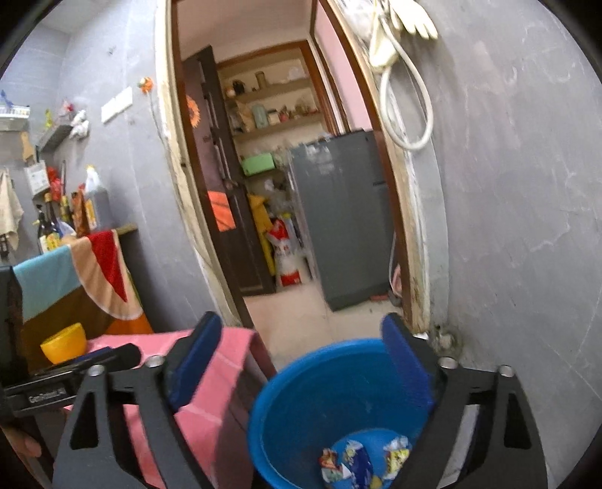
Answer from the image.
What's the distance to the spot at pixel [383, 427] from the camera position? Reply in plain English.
It's 14.8 in away.
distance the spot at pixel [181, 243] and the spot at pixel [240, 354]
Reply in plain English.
Looks like 21.4 in.
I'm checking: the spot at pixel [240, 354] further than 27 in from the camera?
No
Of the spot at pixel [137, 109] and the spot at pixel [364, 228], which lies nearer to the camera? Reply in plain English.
The spot at pixel [137, 109].
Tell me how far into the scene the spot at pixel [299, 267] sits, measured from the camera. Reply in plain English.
66.6 in, roughly.
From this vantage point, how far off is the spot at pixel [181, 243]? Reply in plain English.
About 28.2 in from the camera.
